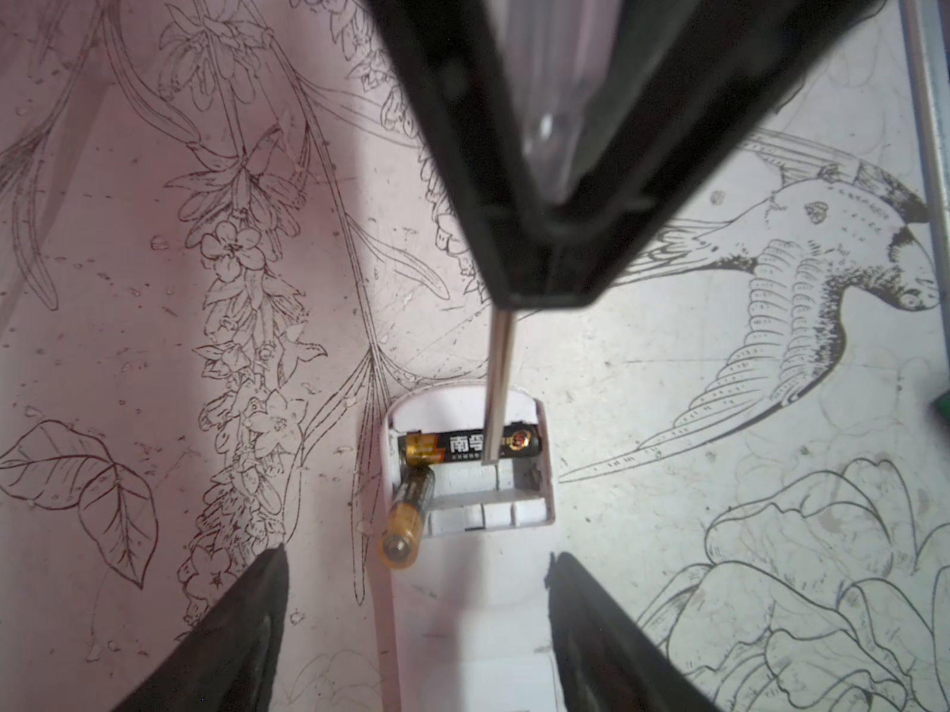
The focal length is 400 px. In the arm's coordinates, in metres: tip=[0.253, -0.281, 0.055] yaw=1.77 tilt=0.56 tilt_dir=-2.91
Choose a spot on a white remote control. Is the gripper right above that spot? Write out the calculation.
White remote control: pixel (468, 585)
Going straight down, the gripper lands at: (411, 574)
Gap right in the image ≈ 0.017 m
Gap up in the image ≈ -0.015 m
Image right, in the arm's axes = (cos(yaw), sin(yaw)) = (cos(1.77), sin(1.77)) = (-0.198, 0.980)
Image up, in the arm's axes = (-sin(yaw), cos(yaw)) = (-0.980, -0.198)
Move = gap right × image right + gap up × image up = 0.017 × (-0.198, 0.980) + (-0.015) × (-0.980, -0.198) = (0.011, 0.020) m
New position = tip + move = (0.253, -0.281) + (0.011, 0.020) = (0.264, -0.261) m
Distance to move = √(0.011² + 0.020²) = 0.023 m
Lined up (within 0.02 m)? 0.023 ≥ 0.02, so no
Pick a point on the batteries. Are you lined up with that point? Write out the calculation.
Batteries: pixel (460, 447)
Going straight down, the gripper lands at: (411, 574)
Gap right in the image ≈ 0.016 m
Gap up in the image ≈ 0.024 m
Image right, in the arm's axes = (cos(yaw), sin(yaw)) = (cos(1.77), sin(1.77)) = (-0.198, 0.980)
Image up, in the arm's axes = (-sin(yaw), cos(yaw)) = (-0.980, -0.198)
Move = gap right × image right + gap up × image up = 0.016 × (-0.198, 0.980) + 0.024 × (-0.980, -0.198) = (-0.027, 0.011) m
New position = tip + move = (0.253, -0.281) + (-0.027, 0.011) = (0.226, -0.270) m
Distance to move = √((-0.027)² + 0.011²) = 0.029 m
Lined up (within 0.02 m)? 0.029 ≥ 0.02, so no
